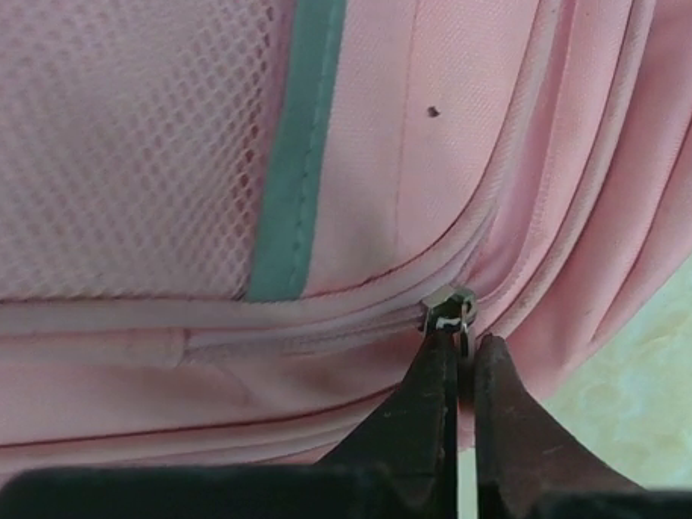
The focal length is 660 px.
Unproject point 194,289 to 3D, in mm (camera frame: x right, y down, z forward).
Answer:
(-31, 6, 147)

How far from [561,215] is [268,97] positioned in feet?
0.25

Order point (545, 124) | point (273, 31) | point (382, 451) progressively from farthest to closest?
point (545, 124)
point (273, 31)
point (382, 451)

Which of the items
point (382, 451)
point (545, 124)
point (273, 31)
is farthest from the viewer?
point (545, 124)

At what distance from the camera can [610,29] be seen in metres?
0.15

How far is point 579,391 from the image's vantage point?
226 millimetres

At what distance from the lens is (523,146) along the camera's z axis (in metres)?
0.15

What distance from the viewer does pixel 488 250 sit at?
0.524 ft

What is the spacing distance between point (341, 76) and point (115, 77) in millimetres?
42

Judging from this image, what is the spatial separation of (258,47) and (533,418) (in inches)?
3.52

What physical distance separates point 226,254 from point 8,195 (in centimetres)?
4.0

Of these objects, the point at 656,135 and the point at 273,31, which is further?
the point at 656,135

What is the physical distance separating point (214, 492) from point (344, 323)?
4.60 inches

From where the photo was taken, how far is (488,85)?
0.489ft

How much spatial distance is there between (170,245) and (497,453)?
87mm

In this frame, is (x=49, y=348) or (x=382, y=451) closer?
(x=382, y=451)

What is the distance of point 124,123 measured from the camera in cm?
13.4

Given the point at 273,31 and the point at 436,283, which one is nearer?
the point at 273,31

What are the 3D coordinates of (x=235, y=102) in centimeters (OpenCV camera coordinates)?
(-2.1, -3.1, 13.7)

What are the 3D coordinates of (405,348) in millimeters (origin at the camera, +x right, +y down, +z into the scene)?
(15, 21, 156)

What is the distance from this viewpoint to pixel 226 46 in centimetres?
13.4

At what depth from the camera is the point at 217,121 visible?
0.14 m

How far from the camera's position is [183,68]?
0.438ft
